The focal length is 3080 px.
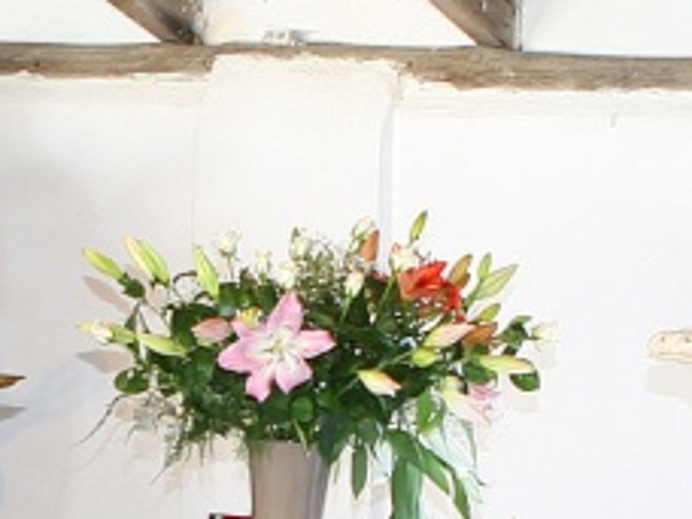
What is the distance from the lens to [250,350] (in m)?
4.02

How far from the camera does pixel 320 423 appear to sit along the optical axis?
13.5 feet

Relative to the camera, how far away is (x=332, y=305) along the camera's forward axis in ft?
13.5

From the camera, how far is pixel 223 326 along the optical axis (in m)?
4.07

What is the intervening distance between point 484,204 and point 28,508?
1.17 m

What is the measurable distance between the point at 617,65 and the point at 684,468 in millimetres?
756

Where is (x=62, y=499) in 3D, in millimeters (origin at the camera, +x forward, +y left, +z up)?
(6285, 580, -491)

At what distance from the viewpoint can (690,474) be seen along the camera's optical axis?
569cm

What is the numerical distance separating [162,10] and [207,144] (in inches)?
11.0

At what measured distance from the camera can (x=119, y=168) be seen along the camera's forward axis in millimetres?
6260

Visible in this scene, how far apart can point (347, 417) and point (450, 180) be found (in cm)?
190

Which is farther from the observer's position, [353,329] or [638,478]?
[638,478]

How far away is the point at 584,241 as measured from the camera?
5815 mm

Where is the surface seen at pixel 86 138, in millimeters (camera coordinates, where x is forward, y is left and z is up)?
(6295, 530, 249)

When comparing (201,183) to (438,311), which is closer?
(438,311)

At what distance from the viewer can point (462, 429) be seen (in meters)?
4.24

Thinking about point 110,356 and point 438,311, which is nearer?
point 438,311

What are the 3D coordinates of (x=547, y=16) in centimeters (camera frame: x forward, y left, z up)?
(592, -38, 46)

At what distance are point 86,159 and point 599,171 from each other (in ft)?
3.65

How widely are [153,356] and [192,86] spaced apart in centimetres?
208

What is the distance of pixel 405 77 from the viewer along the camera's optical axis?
6.00 m
